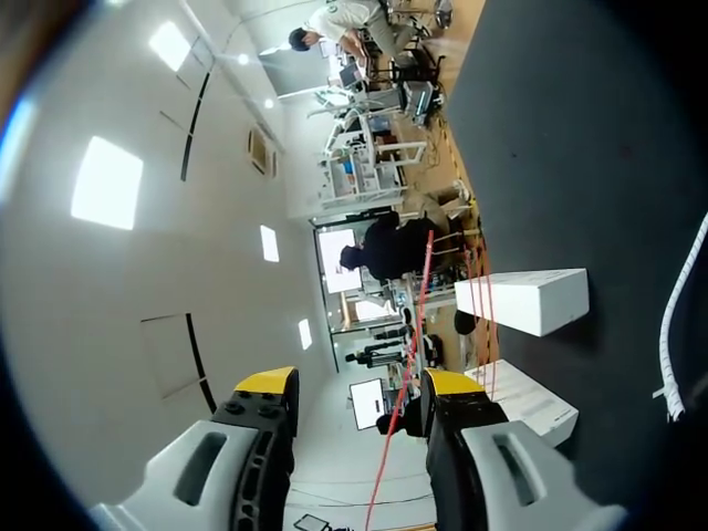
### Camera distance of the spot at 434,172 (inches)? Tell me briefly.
In camera coordinates, the spot at 434,172 has a depth of 107 inches.

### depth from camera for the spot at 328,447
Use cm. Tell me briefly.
The z-distance from the camera to the spot at 328,447 is 280 centimetres.

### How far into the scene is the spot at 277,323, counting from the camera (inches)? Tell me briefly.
The range from the camera to the spot at 277,323 is 141 inches.

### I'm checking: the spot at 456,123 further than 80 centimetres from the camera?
no

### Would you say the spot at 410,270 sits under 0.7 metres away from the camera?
no

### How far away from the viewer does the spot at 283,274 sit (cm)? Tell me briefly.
Seen from the camera, the spot at 283,274 lies at a depth of 423 centimetres.

